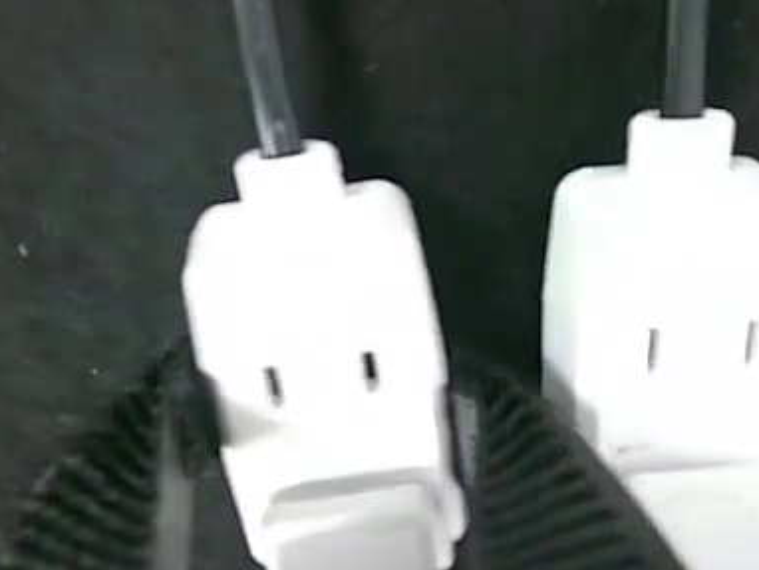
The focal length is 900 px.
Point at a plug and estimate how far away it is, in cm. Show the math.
Pixel: (684, 263)
Endpoints: (676, 467), (688, 120)
Span in the image = sqrt((688 - 676)^2 + (467 - 120)^2) = 347 px
Actual span ≈ 4.4 cm
Depth = focal length * actual span / span in the image = 900 * 4.4 / 347 = 11.4 cm
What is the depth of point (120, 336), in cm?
13.7
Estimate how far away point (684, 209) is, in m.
0.107
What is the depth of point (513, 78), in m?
0.125
